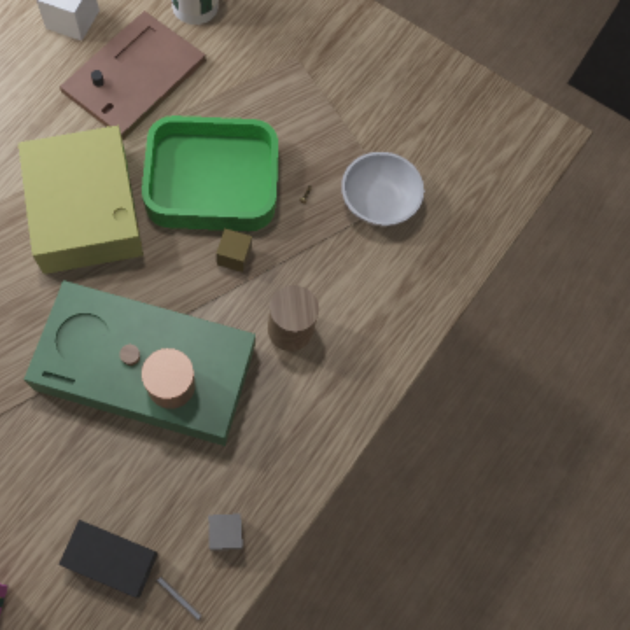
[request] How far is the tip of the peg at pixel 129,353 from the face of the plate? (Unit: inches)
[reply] Around 0.3 inches.
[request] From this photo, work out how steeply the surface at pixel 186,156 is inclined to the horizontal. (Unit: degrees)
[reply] Around 0 deg.
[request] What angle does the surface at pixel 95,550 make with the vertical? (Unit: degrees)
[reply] Around 90 deg.
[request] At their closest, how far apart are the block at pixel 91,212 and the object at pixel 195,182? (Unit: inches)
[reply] Around 0.4 inches.
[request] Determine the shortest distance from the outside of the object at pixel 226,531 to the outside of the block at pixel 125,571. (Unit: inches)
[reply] Around 1.9 inches.
